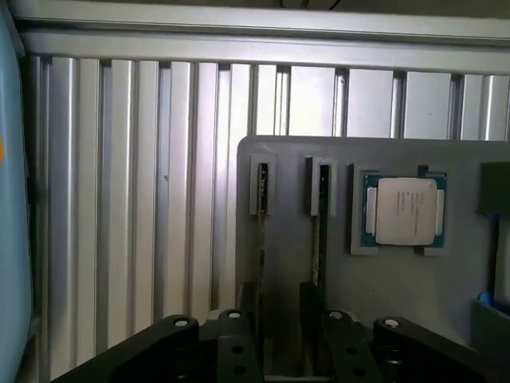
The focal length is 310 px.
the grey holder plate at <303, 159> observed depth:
20.6cm
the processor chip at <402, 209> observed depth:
19.4cm
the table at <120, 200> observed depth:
21.5cm
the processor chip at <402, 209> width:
3.9cm
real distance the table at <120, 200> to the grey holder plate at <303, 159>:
12.7cm
